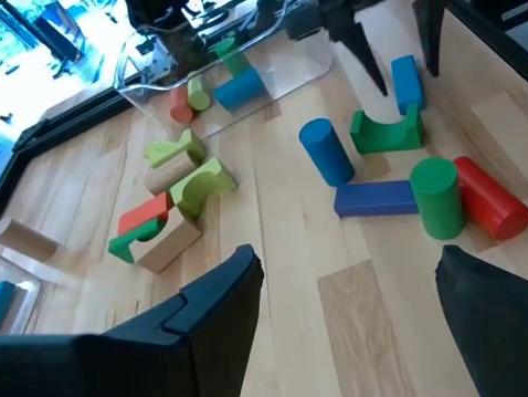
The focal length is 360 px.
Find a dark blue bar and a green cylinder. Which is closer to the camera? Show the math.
Dark blue bar: pixel (376, 198), depth ≈ 29.0 cm
Green cylinder: pixel (437, 198), depth ≈ 22.3 cm
Depths: 22.3 < 29.0
Closer: green cylinder
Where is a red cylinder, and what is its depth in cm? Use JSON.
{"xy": [492, 199], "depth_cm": 23.7}
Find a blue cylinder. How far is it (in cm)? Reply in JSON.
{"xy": [326, 152], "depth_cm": 29.5}
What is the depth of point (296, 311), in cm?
27.5
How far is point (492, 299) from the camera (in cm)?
7.7
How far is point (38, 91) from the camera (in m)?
3.510
